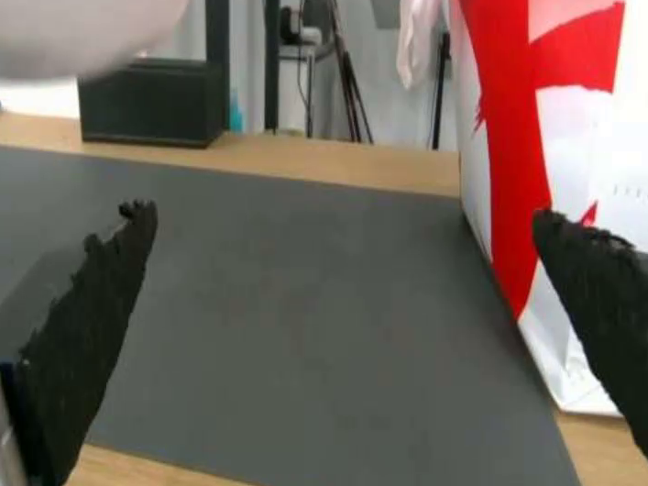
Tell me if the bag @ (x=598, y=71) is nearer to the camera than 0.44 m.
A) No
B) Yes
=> B
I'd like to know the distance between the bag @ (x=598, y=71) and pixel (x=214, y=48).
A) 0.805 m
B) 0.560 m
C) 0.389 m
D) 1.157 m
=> A
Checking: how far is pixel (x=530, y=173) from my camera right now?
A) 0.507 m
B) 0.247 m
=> B
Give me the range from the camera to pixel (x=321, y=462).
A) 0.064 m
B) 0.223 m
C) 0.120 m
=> B
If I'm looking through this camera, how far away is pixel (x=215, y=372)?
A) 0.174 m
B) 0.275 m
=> B
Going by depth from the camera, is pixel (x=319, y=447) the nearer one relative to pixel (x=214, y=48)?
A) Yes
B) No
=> A
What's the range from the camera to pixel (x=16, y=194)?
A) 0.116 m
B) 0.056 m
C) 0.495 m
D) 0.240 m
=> C
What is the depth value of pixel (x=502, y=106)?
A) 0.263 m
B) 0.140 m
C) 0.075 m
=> A
